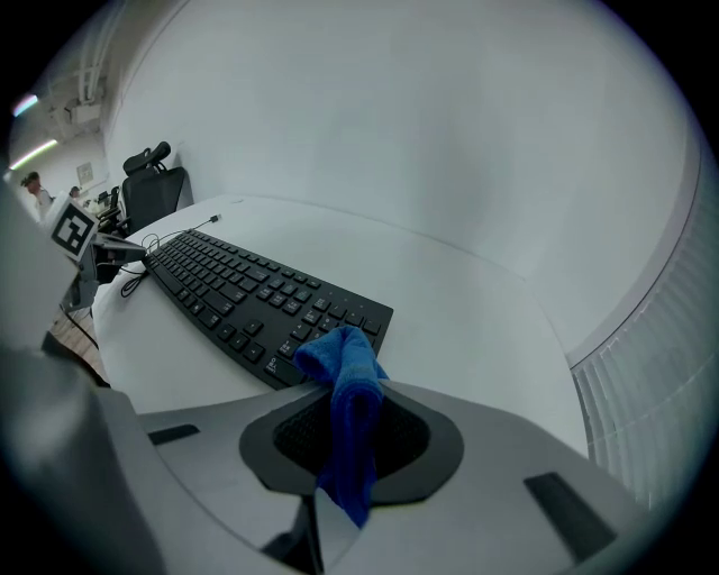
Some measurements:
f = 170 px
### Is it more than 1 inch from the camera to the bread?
bread not visible

